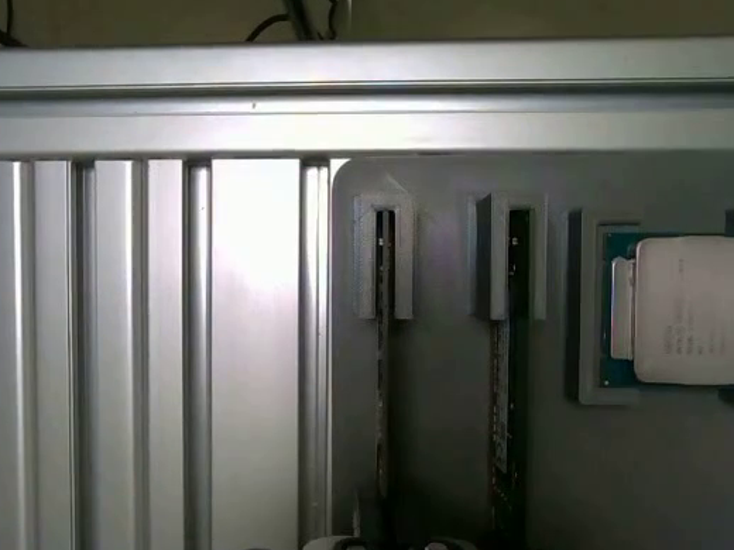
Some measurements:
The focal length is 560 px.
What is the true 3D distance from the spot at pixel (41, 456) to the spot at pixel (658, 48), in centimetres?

Looks like 24.5 centimetres.

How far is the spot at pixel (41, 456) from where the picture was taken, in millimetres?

I'd say 183 millimetres.

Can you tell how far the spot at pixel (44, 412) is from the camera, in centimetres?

18.3 centimetres, roughly.

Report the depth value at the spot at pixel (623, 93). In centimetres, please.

18.6 centimetres, roughly.

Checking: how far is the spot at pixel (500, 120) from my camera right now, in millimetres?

Roughly 183 millimetres.

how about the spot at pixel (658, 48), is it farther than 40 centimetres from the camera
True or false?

false

